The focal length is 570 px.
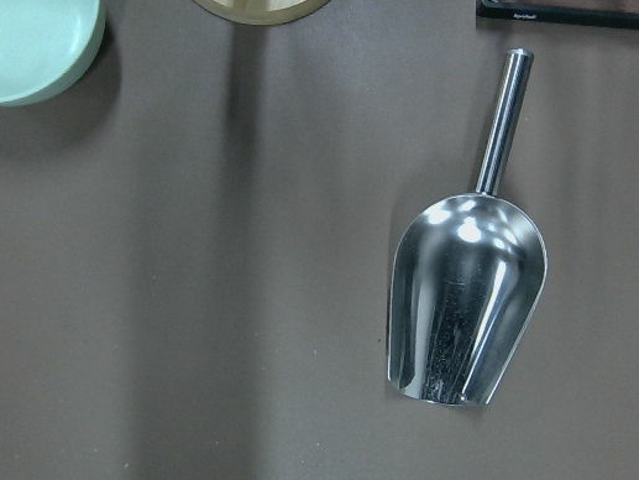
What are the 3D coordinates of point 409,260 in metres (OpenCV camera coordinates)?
(0.060, 0.014, 0.377)

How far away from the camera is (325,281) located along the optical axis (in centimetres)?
40.7

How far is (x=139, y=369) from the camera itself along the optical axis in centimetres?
40.4

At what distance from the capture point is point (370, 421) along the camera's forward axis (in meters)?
0.401

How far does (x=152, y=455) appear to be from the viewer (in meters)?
0.401

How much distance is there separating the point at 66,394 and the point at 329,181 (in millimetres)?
238

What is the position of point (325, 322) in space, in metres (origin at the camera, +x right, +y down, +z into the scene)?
(0.004, 0.058, 0.405)

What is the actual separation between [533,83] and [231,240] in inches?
9.68

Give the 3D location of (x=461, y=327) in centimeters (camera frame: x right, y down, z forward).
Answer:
(9.5, 5.8, 38.0)

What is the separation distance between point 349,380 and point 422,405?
0.054m

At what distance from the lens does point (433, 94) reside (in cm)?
41.3

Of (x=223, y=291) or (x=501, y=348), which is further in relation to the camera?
(x=223, y=291)

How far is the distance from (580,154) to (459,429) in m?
0.215

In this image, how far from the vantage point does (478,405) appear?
398 mm

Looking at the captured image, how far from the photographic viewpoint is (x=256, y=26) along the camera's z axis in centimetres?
41.7

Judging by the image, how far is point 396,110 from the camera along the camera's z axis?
1.354ft

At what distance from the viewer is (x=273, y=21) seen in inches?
16.34

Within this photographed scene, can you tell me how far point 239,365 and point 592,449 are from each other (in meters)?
0.256

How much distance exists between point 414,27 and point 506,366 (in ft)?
0.816

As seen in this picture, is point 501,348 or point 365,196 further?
point 365,196
